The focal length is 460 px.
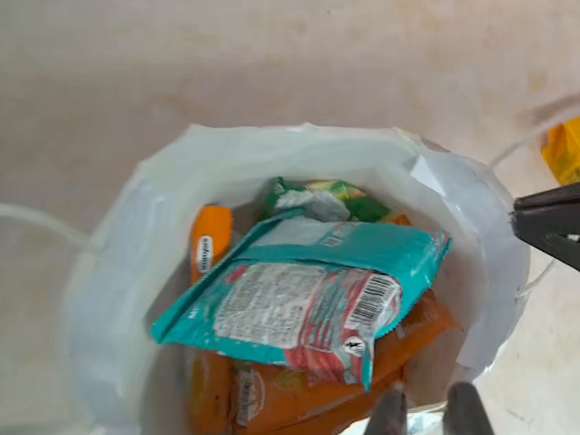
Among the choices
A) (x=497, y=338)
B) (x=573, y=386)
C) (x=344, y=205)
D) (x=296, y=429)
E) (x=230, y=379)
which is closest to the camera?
(x=497, y=338)

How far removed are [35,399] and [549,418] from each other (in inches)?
18.53

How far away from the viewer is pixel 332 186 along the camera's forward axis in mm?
372

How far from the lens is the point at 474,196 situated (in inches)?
10.80

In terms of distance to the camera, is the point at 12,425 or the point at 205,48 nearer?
the point at 12,425

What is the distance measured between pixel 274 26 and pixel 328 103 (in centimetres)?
12.5

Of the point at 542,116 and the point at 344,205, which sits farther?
the point at 542,116

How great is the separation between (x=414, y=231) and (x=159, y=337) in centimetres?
16.4

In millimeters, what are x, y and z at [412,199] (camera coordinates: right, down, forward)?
(91, -12, 331)

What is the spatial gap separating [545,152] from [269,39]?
0.38m

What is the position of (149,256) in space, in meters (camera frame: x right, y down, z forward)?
(-0.073, 0.018, 0.296)

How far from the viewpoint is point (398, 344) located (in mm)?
290

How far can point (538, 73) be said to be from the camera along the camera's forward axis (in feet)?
1.89

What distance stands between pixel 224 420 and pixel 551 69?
0.58 m

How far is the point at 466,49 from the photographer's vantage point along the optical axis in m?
0.59

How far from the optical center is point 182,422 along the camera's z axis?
32.2 cm

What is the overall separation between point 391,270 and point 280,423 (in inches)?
4.34

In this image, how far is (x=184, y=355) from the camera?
349 mm

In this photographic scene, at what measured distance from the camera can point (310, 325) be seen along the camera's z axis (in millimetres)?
267

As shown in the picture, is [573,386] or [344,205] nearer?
[344,205]

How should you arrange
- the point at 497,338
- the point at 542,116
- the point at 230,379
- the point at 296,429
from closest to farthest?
the point at 497,338, the point at 296,429, the point at 230,379, the point at 542,116

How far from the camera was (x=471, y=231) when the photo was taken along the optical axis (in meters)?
0.29

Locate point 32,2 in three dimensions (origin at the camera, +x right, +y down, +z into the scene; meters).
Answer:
(-0.282, -0.235, 0.604)
